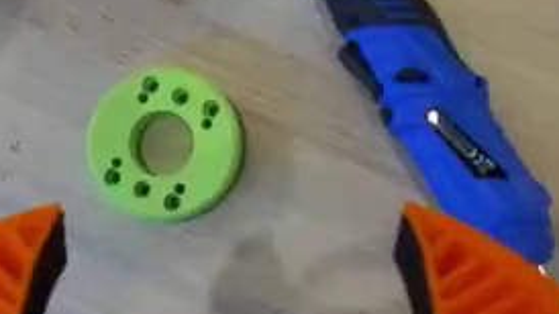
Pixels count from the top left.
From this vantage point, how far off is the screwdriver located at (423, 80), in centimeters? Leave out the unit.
38

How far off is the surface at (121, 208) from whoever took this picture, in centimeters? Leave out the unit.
44

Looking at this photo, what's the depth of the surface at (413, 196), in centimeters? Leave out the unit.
42

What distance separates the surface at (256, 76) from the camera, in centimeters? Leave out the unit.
44

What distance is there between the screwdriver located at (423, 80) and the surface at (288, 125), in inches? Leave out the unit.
3

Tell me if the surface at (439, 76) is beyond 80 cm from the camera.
nope

